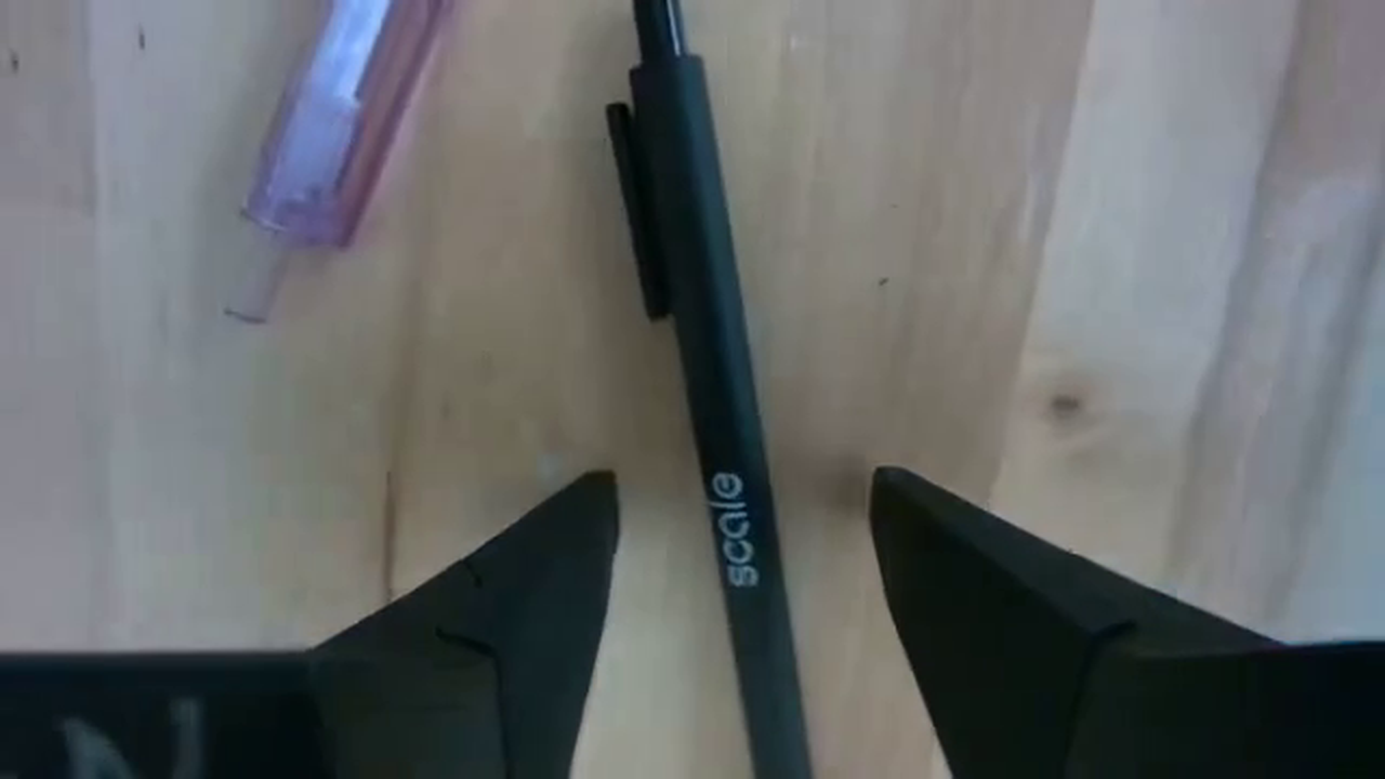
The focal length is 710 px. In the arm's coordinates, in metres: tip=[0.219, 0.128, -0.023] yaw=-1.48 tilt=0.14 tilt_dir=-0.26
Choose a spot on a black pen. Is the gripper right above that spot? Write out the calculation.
Black pen: at (715, 371)
Spot straight below the gripper: (758, 510)
Offset right in the image ≈ -0.007 m
Offset up in the image ≈ 0.024 m
Image right, in the arm's axes = (cos(yaw), sin(yaw)) = (cos(-1.48), sin(-1.48)) = (0.091, -0.996)
Image up, in the arm's axes = (-sin(yaw), cos(yaw)) = (0.996, 0.091)
Move = offset right · image right + offset up · image up = -0.007 · (0.091, -0.996) + 0.024 · (0.996, 0.091) = (0.023, 0.009) m
Target = tip + move = (0.219, 0.128) + (0.023, 0.009) = (0.242, 0.137) m
Distance to move = √(0.023² + 0.009²) = 0.025 m
Lined up (within 0.02 m)? 0.025 ≥ 0.02, so no
